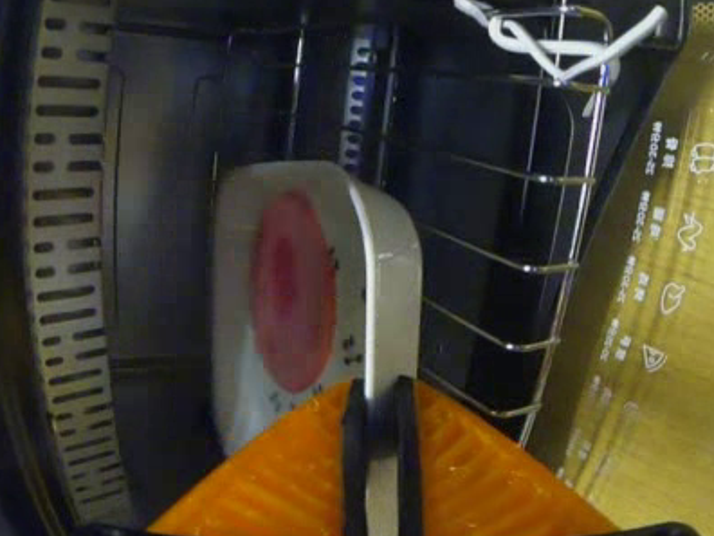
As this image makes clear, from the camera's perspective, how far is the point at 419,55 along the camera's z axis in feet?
0.697

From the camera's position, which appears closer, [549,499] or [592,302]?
[549,499]

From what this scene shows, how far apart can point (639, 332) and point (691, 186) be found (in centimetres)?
5.9

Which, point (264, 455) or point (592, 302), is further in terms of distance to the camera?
point (592, 302)

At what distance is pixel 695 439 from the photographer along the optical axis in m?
0.169

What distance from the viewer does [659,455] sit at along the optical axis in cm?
18.0

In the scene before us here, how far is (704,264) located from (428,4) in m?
0.124

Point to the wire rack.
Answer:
(523, 246)

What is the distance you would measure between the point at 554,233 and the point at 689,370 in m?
0.074

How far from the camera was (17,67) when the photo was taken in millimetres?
99

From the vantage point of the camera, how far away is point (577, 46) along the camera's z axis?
120 mm

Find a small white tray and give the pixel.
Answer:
[343,282]

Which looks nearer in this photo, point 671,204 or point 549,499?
point 549,499

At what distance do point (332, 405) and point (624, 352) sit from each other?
10.7 cm

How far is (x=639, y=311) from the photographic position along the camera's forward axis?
0.182 meters

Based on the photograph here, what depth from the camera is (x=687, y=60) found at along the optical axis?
0.149 m

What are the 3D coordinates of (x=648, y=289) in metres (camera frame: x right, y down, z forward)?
(0.094, 0.011, 0.178)

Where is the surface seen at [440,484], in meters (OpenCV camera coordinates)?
(0.015, 0.048, 0.106)

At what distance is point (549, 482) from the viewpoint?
10.2 centimetres

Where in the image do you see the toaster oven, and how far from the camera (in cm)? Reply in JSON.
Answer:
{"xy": [0, 29], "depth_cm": 9.1}
